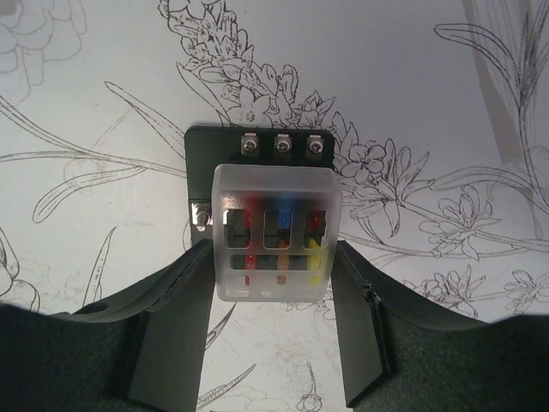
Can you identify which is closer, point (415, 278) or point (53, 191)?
point (53, 191)

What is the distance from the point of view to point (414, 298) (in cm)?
8.6

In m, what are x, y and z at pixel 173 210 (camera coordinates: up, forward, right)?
(-0.001, 0.175, -0.054)

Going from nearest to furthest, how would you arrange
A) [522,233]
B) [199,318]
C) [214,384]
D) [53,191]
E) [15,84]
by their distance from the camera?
[199,318], [15,84], [53,191], [522,233], [214,384]

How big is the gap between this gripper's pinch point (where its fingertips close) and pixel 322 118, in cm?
6.7

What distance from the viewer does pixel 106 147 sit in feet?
0.519

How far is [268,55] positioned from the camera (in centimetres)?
14.6

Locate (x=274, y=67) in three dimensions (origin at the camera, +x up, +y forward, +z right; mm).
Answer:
(62, 149, -1)

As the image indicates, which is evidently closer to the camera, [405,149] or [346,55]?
[346,55]

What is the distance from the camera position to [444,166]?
175mm

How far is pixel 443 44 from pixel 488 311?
6.85 inches

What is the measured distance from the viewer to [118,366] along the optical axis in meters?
0.059

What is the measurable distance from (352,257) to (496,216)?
123mm

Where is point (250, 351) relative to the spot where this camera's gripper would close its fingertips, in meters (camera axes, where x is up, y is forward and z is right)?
(-0.077, 0.074, -0.012)

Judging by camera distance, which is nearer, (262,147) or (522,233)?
(262,147)

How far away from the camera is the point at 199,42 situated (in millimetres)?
142

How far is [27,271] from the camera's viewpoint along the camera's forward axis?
0.184 metres

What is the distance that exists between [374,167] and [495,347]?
13.8 cm

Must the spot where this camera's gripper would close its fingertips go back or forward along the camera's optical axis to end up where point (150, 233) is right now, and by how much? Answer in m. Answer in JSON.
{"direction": "forward", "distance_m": 0.031}

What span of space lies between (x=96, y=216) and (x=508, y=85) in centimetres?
21.4

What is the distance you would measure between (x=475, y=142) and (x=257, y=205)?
0.121m

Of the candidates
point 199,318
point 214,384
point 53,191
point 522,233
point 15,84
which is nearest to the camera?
point 199,318

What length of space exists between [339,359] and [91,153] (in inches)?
7.85

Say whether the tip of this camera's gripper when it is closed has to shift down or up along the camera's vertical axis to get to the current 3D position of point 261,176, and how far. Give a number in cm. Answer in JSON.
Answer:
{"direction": "up", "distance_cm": 3.0}

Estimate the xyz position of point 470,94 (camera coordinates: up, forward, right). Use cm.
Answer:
(5.4, 16.0, 9.3)

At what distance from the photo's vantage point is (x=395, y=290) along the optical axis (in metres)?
0.091

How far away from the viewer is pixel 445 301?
8.53 inches
